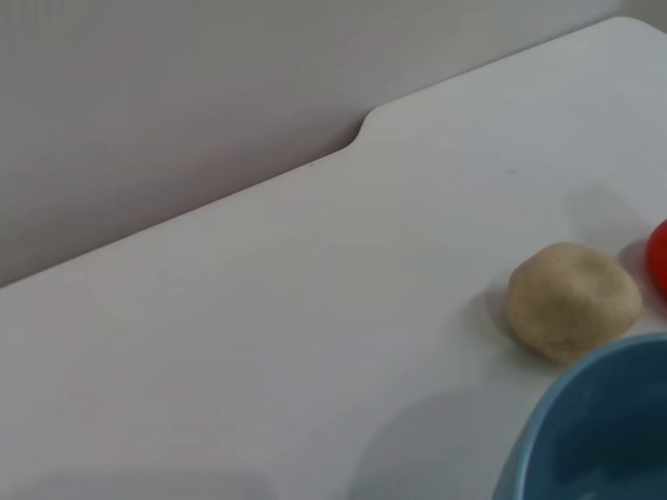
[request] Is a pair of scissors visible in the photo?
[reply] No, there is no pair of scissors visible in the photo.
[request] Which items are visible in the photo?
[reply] The photo shows a blue rounded container, a beige roundish object and part of a red object on a white surface.
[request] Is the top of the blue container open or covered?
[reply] The top of the blue container is open.
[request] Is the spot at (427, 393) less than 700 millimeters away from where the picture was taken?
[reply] yes
